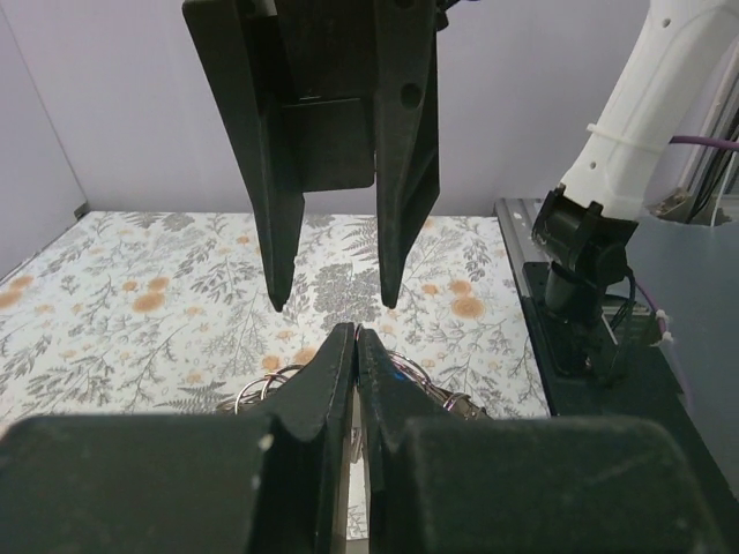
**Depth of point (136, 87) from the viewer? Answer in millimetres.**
Approximately 706 millimetres.

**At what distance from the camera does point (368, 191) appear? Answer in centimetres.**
Approximately 76.1 centimetres.

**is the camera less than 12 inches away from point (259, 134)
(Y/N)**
Y.

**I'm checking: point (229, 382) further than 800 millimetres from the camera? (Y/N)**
N.

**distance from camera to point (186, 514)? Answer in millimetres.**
Approximately 30 millimetres.

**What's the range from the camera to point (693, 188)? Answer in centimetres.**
Approximately 68.1 centimetres.

